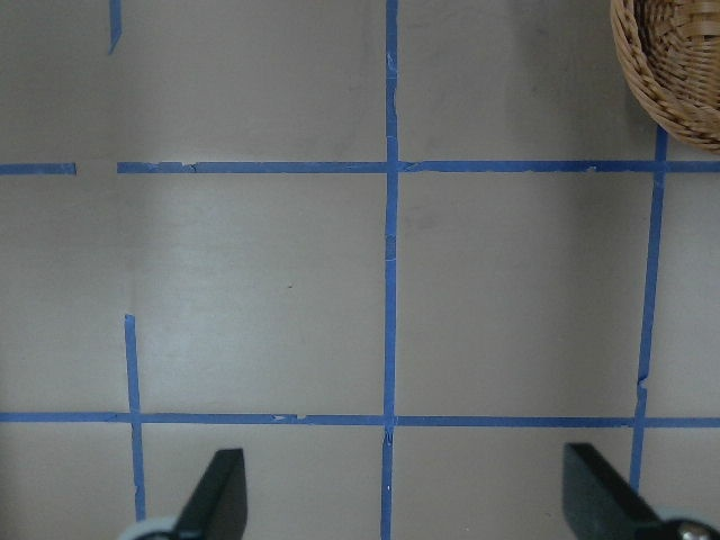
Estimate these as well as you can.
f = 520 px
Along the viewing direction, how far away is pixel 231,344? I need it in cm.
around 49.3 centimeters
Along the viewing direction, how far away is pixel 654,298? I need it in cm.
around 47.7 centimeters
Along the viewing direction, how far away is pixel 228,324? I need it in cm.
around 49.0 centimeters
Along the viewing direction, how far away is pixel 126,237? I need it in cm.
around 48.2 centimeters
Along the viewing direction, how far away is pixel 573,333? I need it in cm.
around 48.3 centimeters
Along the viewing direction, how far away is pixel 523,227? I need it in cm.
around 47.1 centimeters
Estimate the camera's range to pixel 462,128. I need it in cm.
around 46.0 centimeters
